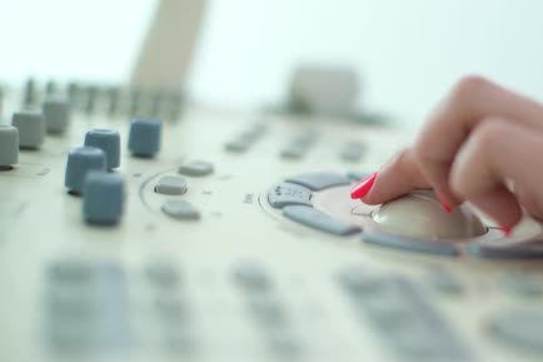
Along the camera's viewing axis, the button cluster seen at 403,318 is 16.4 inches out.
From the lens, the point at 20,287 is about 16.4 inches away.
In this photo, of the point at 464,224 and the point at 157,316, the one closer to the camera is the point at 157,316.
Seen from the camera, of the point at 164,317 and the blue-gray knob seen at 103,198 the further one is the blue-gray knob seen at 103,198.
